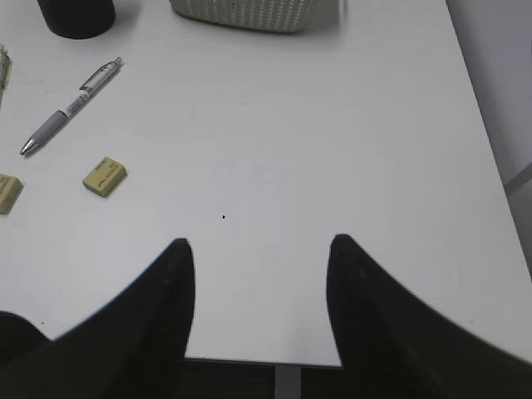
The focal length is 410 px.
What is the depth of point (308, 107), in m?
0.43
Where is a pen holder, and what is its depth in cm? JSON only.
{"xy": [71, 18], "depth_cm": 42.8}
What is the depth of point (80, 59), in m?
0.43
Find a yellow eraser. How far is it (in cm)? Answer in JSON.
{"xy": [110, 172], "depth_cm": 35.5}
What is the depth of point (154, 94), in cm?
42.0
